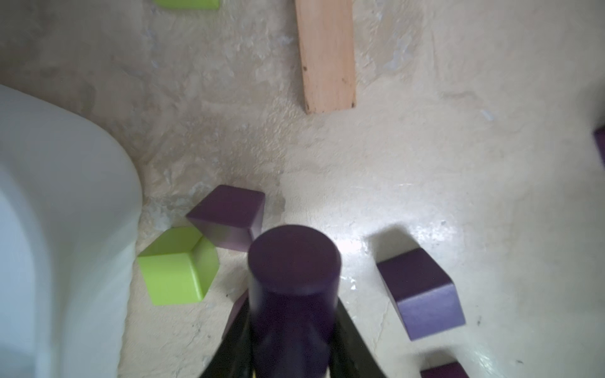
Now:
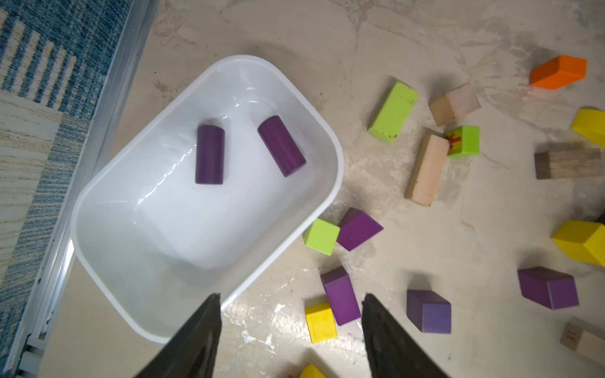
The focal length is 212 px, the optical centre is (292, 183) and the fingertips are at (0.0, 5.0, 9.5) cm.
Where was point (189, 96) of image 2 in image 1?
out of view
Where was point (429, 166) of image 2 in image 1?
[316, 14]
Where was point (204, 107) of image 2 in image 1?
out of view
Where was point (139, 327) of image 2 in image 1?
out of view
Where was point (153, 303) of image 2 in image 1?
out of view
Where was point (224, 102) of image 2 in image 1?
out of view
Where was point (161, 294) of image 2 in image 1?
out of view
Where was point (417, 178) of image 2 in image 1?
[303, 60]
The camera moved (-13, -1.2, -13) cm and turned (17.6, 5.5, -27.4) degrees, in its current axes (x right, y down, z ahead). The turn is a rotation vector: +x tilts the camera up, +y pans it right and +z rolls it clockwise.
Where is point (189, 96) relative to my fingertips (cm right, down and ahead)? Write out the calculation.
Match in image 1: out of view, so can't triangulate
Depth ≈ 19.7 cm
Right of the camera ≈ -9.5 cm
Down from the camera ≈ -7.5 cm
Offset = (right, down, depth) - fingertips = (-9.5, -7.5, 19.7) - (0.0, 5.0, 9.5) = (-9.5, -12.5, 10.2) cm
Is that point where the fingertips would close? no
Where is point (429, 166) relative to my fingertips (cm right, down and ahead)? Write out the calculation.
Match in image 1: (316, 14)
Lens distortion: small
Corrected for the turn = (316, 14) rotated by (-17.6, -5.5, 27.4) degrees = (343, 121)
Shift in x = 343 - 429 = -86 px
Pixels from centre = 343 - 292 = 51 px
Depth = (focal length · move right - pixels from centre · move ahead) / shift = (212 · (-13) - 51 · (-13)) / (-86) = (-2756 - (-663)) / (-86) = -2093 / (-86) = 24.3 cm
Right of the camera ≈ 15.7 cm
Down from the camera ≈ -1.8 cm
Offset = (right, down, depth) - fingertips = (15.7, -1.8, 24.3) - (0.0, 5.0, 9.5) = (15.7, -6.8, 14.8) cm
Is that point where the fingertips would close? no
